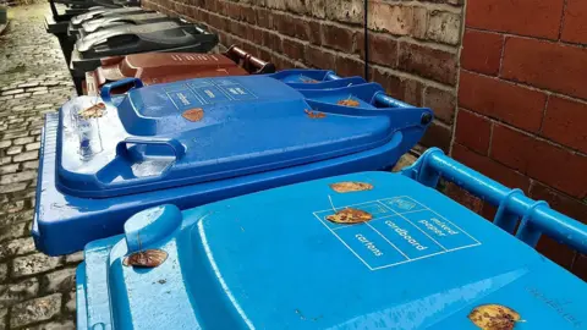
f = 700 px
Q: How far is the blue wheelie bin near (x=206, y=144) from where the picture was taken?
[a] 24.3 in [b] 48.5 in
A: [b] 48.5 in
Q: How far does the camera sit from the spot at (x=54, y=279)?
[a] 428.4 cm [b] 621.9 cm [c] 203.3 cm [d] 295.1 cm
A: [c] 203.3 cm
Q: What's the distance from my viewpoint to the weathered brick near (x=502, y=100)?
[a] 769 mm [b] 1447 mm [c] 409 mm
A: [b] 1447 mm
